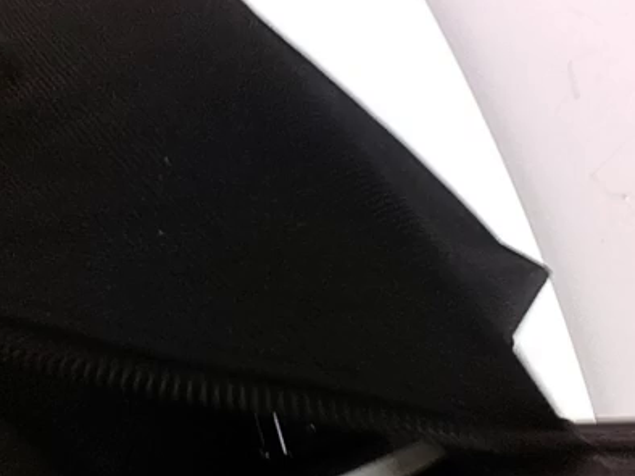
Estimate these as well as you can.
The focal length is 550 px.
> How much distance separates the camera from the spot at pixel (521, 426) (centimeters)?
About 7.0 cm.
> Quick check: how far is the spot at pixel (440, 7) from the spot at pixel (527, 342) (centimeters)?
About 42.1 cm.
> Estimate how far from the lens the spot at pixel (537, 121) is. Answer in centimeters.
About 58.6 cm.
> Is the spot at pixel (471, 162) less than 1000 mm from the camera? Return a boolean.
True
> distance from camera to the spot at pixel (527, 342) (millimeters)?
About 488 mm.
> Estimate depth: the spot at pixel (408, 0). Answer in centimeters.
About 58.7 cm.
